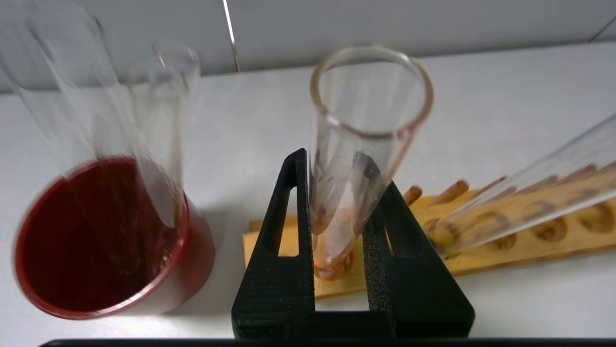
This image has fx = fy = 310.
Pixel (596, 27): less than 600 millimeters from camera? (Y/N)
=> Y.
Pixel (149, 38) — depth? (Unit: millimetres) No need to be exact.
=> 271 millimeters.
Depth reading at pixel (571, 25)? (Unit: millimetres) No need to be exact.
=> 335 millimeters.
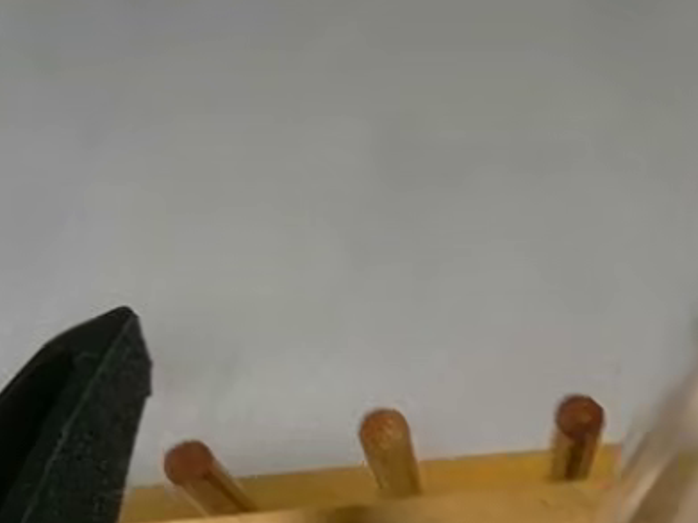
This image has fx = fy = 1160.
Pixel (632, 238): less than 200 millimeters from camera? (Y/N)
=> N.
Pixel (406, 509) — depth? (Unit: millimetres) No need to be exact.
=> 158 millimeters.
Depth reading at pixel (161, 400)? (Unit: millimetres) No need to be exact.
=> 270 millimeters.
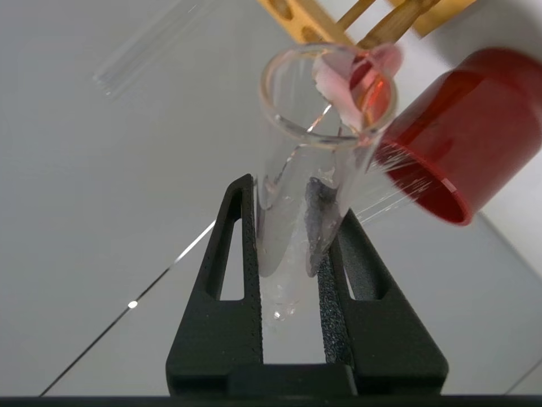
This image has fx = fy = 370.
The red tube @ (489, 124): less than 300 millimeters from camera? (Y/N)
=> Y.
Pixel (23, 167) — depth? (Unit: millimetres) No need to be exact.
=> 391 millimeters.
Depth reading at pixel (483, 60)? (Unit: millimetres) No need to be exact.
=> 233 millimeters.
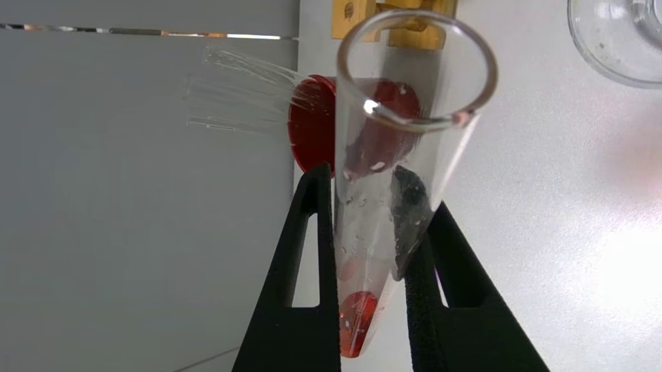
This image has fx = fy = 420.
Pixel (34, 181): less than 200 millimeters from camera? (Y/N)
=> N.
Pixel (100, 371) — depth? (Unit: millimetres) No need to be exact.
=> 481 millimeters.
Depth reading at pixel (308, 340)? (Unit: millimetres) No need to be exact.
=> 75 millimeters.
